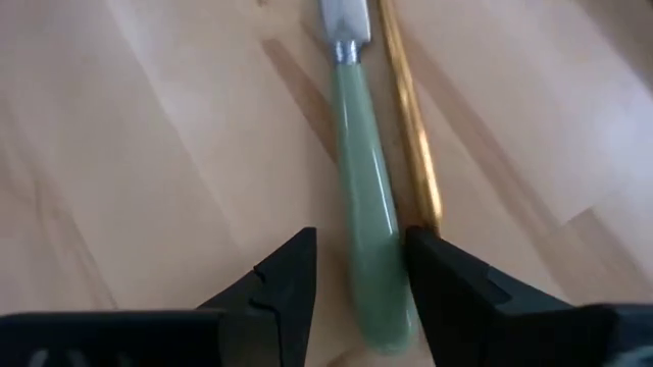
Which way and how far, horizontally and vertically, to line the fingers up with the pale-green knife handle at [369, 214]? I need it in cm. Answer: 0.2 centimeters to the right; 0.8 centimeters up
